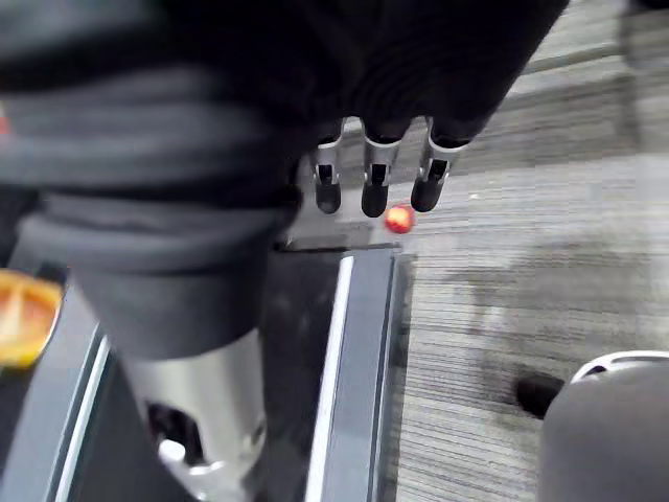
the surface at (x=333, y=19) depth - 49 millimeters
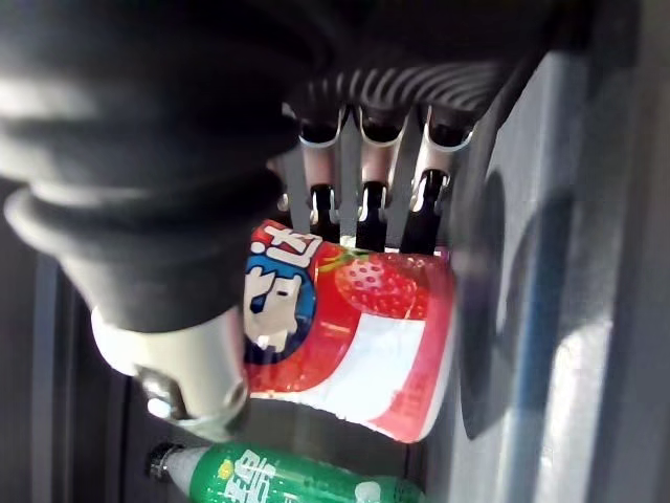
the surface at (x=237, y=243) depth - 61 millimeters
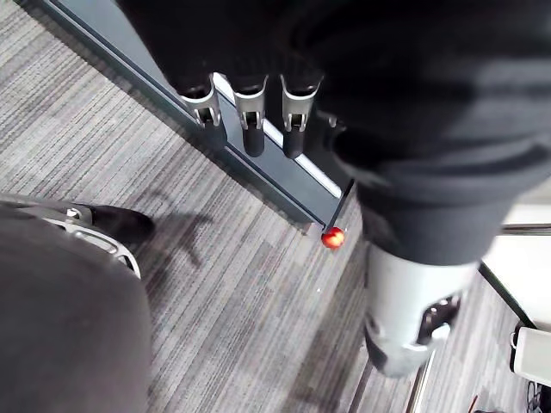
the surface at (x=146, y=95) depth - 543 millimeters
